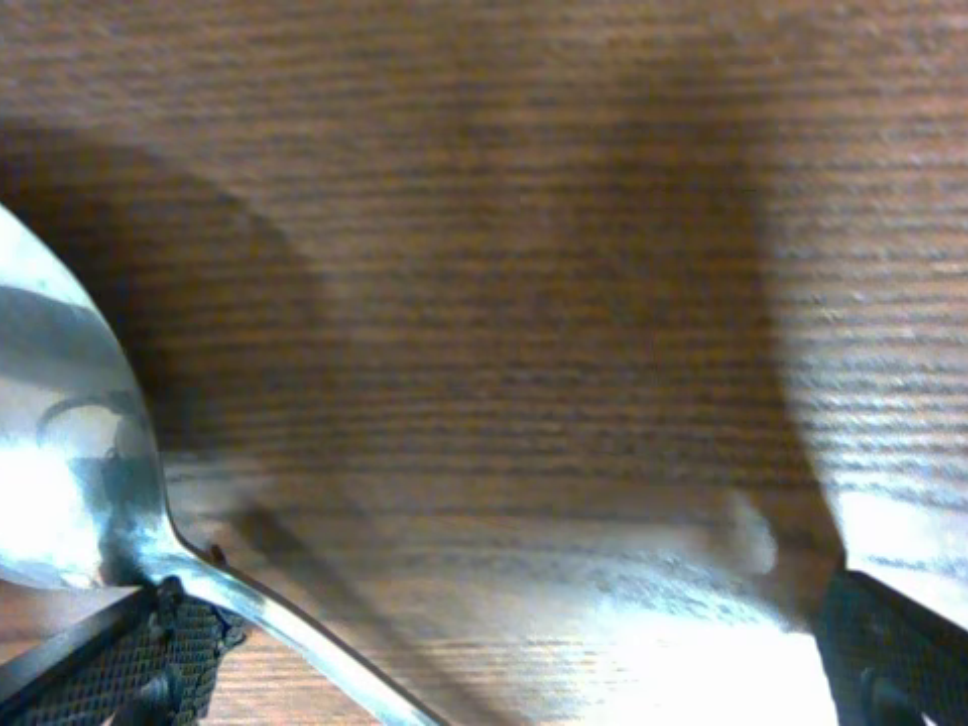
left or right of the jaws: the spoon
left
